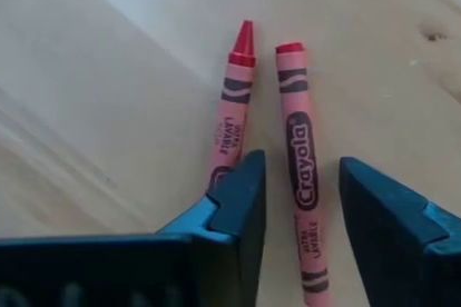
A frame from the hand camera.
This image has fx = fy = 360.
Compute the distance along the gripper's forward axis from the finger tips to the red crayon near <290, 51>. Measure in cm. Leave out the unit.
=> 0.8
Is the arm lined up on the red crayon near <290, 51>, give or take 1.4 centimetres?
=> No.
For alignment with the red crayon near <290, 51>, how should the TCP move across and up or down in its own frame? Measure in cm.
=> left 0.7, up 3.4
